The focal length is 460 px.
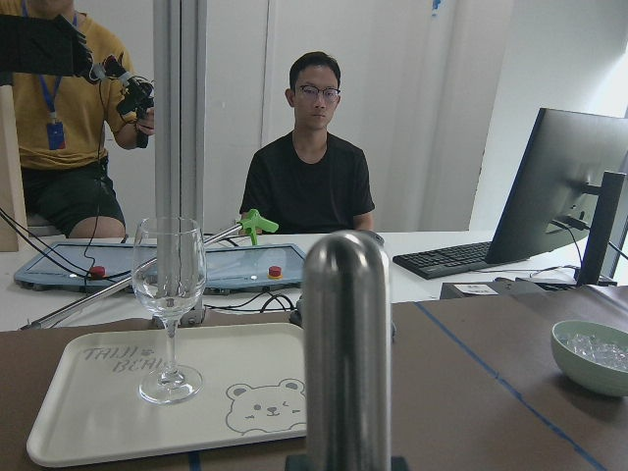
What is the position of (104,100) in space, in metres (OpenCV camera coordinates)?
(-0.724, -0.475, 1.573)

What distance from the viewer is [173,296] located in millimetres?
465

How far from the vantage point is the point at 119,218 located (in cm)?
140.2

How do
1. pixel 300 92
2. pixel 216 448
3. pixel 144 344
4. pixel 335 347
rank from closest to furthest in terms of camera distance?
pixel 335 347 → pixel 216 448 → pixel 144 344 → pixel 300 92

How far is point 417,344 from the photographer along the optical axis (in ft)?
2.204

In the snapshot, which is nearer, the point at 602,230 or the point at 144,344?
the point at 144,344

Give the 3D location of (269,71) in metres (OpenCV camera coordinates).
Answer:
(-0.243, -0.899, 2.456)

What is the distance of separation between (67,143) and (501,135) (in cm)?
188.8

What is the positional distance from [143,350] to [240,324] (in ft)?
0.470

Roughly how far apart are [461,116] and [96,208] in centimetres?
178.4

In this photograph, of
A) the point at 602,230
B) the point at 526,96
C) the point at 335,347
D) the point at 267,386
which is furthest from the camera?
the point at 526,96

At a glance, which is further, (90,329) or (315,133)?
(315,133)

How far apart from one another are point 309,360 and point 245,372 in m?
0.489

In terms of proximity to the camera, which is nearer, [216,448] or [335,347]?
[335,347]

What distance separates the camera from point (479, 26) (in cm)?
218.7

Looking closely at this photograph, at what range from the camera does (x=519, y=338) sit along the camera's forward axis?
2.361 feet

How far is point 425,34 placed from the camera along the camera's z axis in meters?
2.477

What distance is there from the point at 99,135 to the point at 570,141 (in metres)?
1.484

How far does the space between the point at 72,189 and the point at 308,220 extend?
30.87 inches

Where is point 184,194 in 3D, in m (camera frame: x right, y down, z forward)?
(-0.170, -0.057, 0.598)

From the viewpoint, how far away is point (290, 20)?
2408mm

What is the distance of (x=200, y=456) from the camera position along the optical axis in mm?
436

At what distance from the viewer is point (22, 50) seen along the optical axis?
100.2 cm
